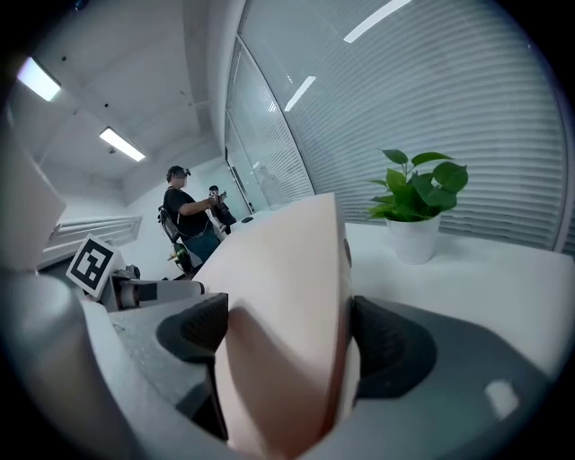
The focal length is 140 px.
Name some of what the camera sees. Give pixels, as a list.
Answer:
- leafy plant (419,184)

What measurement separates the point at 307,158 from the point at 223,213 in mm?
2444

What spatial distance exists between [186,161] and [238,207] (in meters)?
2.00

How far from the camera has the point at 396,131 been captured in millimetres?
315

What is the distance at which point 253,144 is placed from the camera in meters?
1.32

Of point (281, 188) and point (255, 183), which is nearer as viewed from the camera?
point (281, 188)

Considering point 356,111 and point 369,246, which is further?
point 356,111

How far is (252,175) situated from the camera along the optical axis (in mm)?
1870

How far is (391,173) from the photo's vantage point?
22.9cm

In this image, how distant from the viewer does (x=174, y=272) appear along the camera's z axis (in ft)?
10.16

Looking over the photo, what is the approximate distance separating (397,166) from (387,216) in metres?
0.34

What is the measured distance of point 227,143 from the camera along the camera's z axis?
2.34 metres

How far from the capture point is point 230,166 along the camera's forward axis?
3396 millimetres

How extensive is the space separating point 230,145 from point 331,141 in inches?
95.08

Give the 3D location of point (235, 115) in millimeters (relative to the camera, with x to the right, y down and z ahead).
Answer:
(-649, -1417, 1336)

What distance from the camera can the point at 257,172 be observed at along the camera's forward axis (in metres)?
1.65

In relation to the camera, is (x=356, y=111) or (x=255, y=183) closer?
(x=356, y=111)

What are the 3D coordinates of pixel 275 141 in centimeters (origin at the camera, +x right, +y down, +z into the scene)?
(-9.9, -69.0, 95.7)
